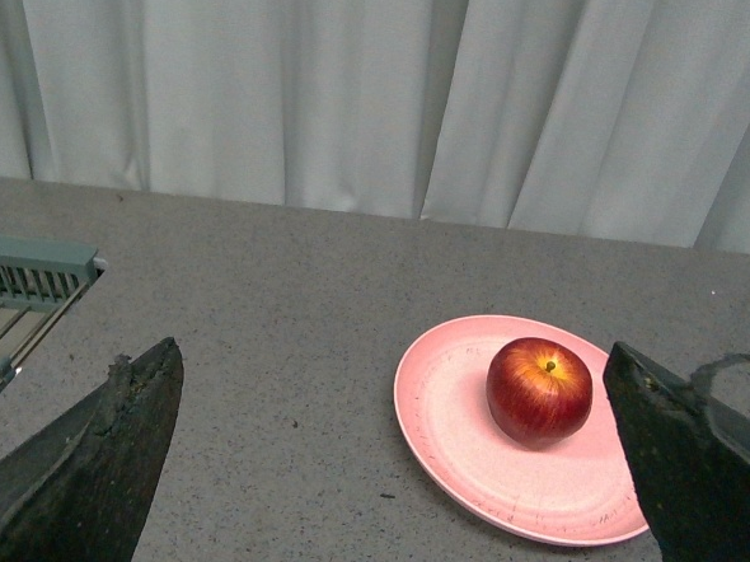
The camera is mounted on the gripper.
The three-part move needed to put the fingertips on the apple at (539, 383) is 13.9 cm right, 20.1 cm down and 20.6 cm forward.
